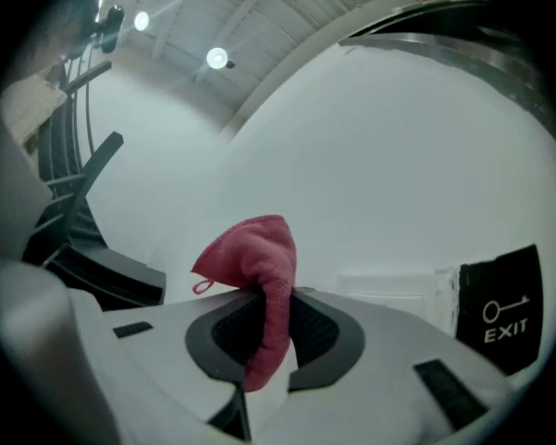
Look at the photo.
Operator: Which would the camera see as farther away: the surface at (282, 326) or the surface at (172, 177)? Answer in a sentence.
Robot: As for the surface at (282, 326) and the surface at (172, 177), the farther away is the surface at (172, 177).
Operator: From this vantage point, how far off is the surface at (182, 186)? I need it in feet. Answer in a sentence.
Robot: The distance from the camera to the surface at (182, 186) is 7.8ft.
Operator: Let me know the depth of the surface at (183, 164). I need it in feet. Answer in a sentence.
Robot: The range from the camera to the surface at (183, 164) is 8.0ft.
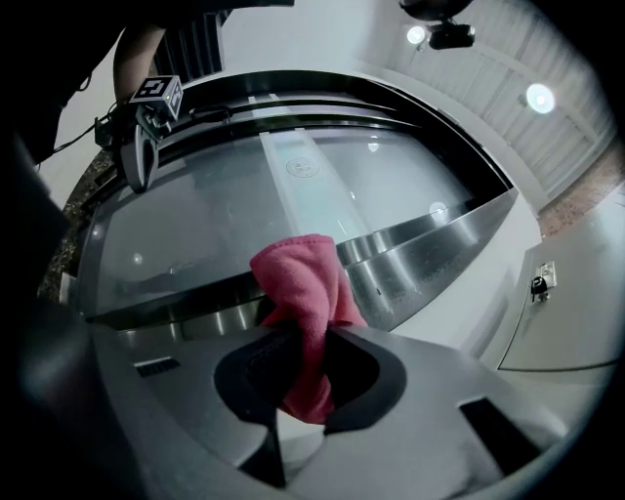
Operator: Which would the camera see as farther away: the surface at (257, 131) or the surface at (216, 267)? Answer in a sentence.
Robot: As for the surface at (257, 131) and the surface at (216, 267), the farther away is the surface at (257, 131).
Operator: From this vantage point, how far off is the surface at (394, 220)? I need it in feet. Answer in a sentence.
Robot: The distance from the camera to the surface at (394, 220) is 1.5ft.
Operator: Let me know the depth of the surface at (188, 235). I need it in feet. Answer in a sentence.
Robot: The range from the camera to the surface at (188, 235) is 1.2ft.
